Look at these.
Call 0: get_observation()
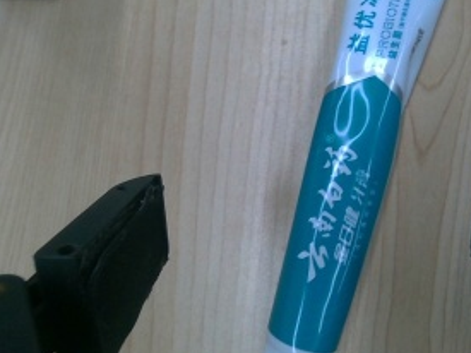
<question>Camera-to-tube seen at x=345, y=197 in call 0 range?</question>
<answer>0.140 metres</answer>
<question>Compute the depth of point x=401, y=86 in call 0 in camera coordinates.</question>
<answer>0.140 metres</answer>
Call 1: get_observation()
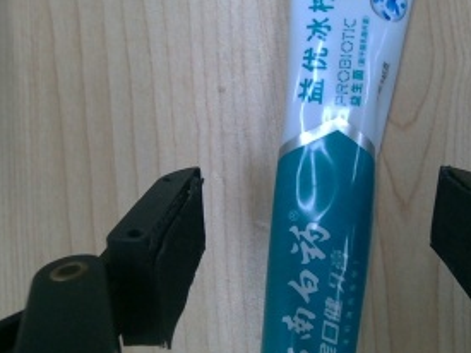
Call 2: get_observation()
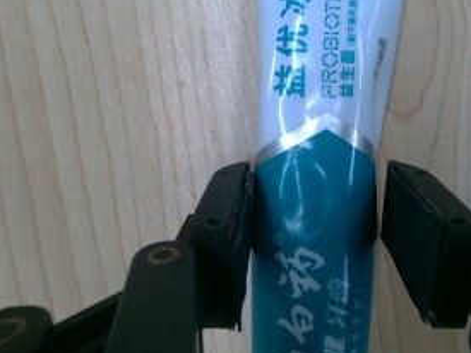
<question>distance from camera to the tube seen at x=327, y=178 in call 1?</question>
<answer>0.115 metres</answer>
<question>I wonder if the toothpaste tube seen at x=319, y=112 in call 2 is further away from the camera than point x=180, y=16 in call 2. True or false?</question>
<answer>False</answer>
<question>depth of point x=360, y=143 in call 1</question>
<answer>0.114 metres</answer>
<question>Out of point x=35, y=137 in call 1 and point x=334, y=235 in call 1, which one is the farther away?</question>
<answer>Point x=35, y=137 in call 1</answer>
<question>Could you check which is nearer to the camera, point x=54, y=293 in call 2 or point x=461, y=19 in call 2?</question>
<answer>Point x=461, y=19 in call 2</answer>
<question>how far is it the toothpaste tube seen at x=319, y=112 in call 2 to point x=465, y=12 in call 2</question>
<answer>0.061 metres</answer>
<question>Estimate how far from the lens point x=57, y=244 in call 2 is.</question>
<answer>0.131 metres</answer>
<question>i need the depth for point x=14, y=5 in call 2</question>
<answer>0.122 metres</answer>
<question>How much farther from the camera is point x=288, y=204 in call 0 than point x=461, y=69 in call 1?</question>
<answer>0.049 metres</answer>
